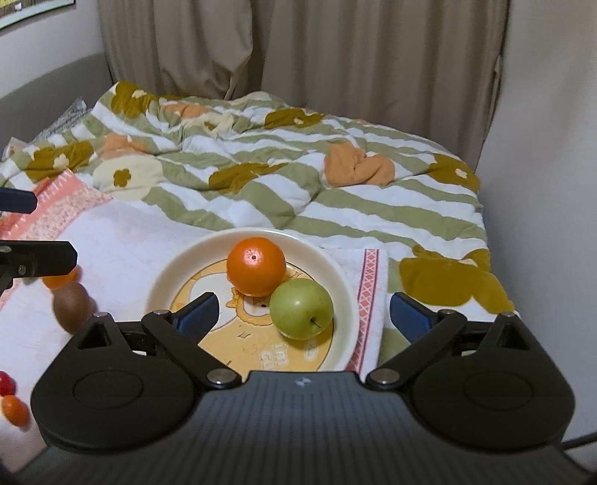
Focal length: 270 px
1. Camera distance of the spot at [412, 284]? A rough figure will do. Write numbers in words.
Forty-three centimetres
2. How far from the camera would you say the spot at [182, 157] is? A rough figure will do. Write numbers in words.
Eighty-two centimetres
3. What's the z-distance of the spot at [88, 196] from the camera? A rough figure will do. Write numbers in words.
Forty-two centimetres
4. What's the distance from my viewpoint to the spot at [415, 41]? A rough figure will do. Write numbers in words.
Ninety-one centimetres
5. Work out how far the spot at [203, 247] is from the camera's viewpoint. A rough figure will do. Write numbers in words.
Twenty-nine centimetres
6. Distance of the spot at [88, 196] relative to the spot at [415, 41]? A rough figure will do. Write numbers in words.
One hundred twenty-six centimetres
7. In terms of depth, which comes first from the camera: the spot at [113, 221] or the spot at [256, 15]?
The spot at [113, 221]
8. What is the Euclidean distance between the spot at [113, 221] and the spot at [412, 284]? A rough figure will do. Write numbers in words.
Forty-nine centimetres
